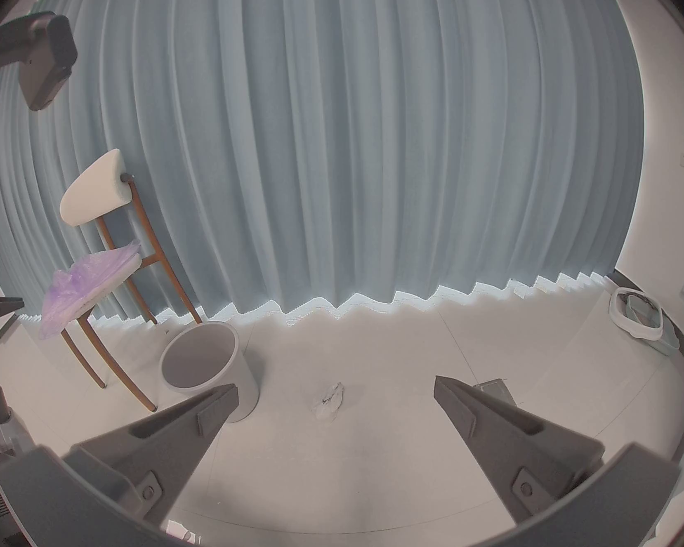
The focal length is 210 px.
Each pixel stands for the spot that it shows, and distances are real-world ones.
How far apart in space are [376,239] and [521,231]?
69.1 centimetres

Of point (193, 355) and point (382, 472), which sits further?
point (193, 355)

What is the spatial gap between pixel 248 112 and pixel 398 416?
38.56 inches

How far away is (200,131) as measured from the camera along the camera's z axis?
0.54 meters

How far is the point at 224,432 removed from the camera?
475 millimetres

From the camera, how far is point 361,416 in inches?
20.64

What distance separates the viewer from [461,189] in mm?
698

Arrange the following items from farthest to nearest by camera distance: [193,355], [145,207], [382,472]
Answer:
[145,207], [193,355], [382,472]

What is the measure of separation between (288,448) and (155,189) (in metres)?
0.95

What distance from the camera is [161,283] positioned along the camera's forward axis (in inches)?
32.00

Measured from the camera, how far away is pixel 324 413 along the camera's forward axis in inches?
20.56

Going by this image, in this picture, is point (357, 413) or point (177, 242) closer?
point (357, 413)

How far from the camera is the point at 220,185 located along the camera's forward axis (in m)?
0.67

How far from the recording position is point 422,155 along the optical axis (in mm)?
631

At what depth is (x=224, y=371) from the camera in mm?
412

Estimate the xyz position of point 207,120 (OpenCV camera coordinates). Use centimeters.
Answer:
(-42.9, -49.9, 53.1)

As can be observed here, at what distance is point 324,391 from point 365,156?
73.2cm

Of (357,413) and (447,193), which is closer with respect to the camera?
(357,413)

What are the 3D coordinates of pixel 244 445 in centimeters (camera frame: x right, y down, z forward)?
(-26.8, 46.8, 44.9)

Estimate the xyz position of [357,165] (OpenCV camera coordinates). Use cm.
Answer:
(4.9, -34.6, 64.9)

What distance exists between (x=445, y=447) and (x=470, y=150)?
36.06 inches

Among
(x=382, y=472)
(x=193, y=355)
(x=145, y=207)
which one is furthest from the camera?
(x=145, y=207)

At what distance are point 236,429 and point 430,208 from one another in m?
0.95
